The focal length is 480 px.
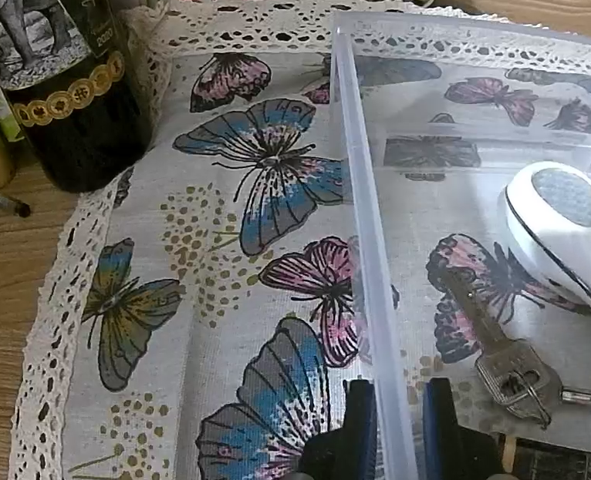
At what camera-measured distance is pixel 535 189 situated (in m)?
0.164

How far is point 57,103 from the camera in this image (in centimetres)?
20.0

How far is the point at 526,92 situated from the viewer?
0.198m

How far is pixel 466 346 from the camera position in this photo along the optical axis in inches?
6.49

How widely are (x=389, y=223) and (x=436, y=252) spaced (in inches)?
0.97

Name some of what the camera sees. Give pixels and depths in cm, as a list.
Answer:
- wine bottle (41, 8): 16.4 cm
- butterfly cloth (218, 208): 21.6 cm

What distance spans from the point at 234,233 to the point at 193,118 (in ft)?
0.292

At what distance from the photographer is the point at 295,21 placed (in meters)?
0.252

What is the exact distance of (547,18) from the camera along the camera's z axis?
0.335 meters

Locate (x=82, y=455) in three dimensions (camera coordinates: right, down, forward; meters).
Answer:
(-0.082, 0.074, 0.148)

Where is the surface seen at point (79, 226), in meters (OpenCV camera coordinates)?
(-0.112, -0.009, 0.226)

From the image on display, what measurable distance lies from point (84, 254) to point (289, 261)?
0.333 ft

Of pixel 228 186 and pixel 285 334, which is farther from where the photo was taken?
pixel 228 186

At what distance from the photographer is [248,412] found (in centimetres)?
15.6

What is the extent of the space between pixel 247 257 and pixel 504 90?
0.139 meters

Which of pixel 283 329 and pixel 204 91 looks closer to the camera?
pixel 283 329

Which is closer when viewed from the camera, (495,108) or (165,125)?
(495,108)

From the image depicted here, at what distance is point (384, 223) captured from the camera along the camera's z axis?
204mm
